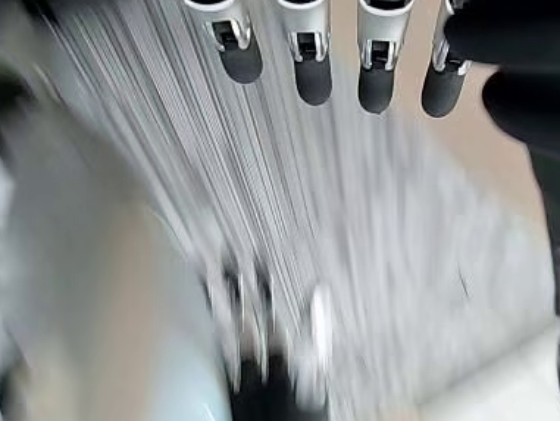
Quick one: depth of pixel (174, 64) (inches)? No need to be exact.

28 inches

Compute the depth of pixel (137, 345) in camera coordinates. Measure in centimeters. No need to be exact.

20 centimeters

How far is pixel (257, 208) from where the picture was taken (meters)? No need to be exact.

0.97 meters

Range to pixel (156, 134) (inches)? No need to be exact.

31 inches

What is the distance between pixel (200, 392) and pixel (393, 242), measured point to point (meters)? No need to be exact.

1.09 meters

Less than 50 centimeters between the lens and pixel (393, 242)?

no

